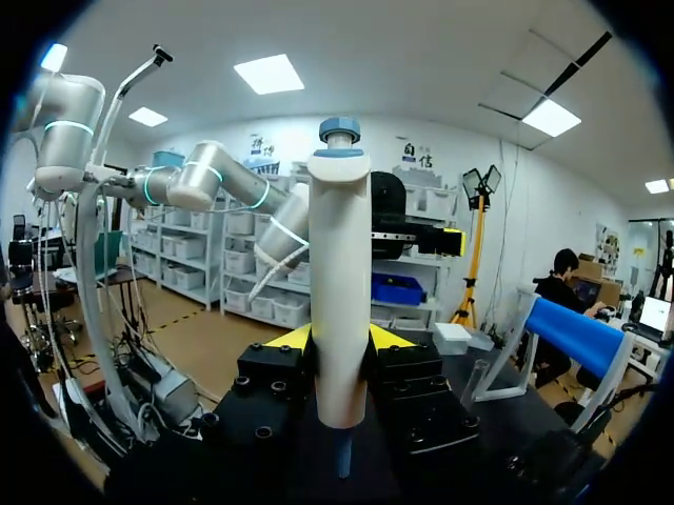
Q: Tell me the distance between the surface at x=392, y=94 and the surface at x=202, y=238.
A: About 9.9 ft apart.
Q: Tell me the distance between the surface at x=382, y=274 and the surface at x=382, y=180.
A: About 7.4 ft apart.
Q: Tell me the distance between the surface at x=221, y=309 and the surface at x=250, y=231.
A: About 3.3 ft apart.
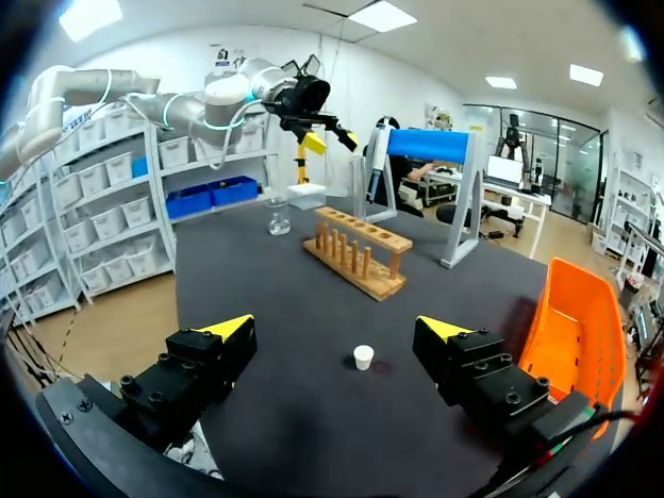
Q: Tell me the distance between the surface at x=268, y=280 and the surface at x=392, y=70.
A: About 13.2 ft apart.
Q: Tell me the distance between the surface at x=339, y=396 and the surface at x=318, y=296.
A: About 0.6 ft apart.
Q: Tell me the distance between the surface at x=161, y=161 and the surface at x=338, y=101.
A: About 7.6 ft apart.
